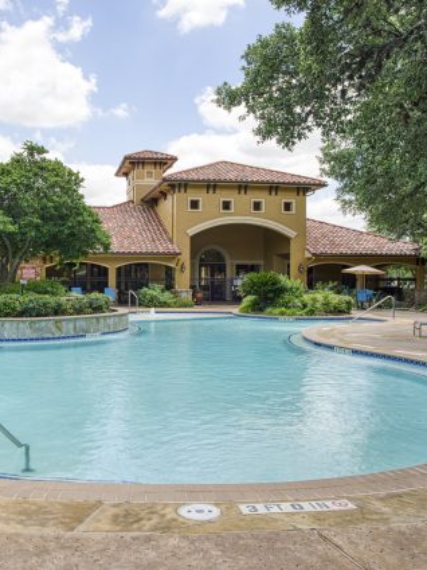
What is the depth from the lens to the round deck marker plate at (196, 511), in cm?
380.9
